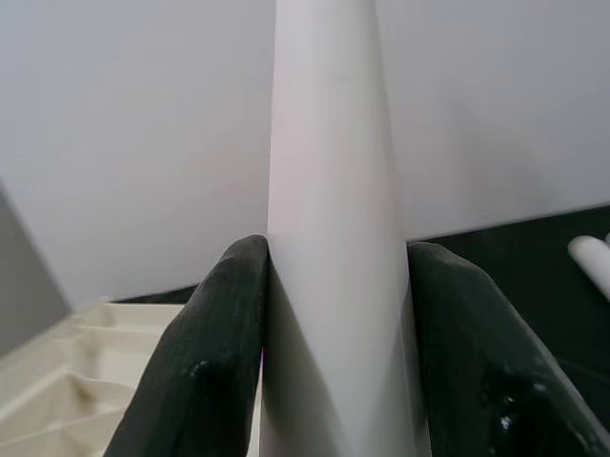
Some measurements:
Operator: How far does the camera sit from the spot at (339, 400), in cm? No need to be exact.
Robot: About 7 cm from the camera.
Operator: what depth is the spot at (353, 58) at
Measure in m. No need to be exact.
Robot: 0.09 m from the camera.
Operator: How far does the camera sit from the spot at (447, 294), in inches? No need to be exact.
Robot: 3 in from the camera.
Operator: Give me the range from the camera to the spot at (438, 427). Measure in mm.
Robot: It's 67 mm away.
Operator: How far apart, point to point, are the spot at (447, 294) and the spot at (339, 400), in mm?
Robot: They're about 27 mm apart.
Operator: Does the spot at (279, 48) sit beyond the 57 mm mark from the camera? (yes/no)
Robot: Yes
